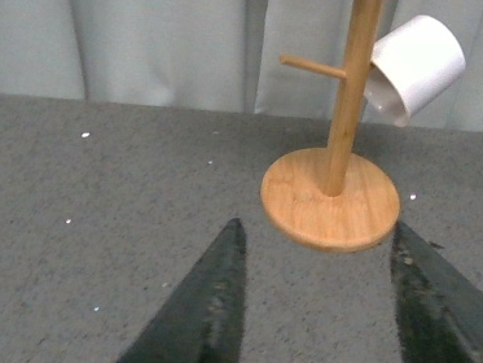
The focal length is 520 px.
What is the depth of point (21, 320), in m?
0.367
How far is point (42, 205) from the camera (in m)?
0.461
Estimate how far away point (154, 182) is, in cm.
49.6
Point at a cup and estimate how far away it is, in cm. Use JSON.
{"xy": [417, 60], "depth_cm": 40.1}
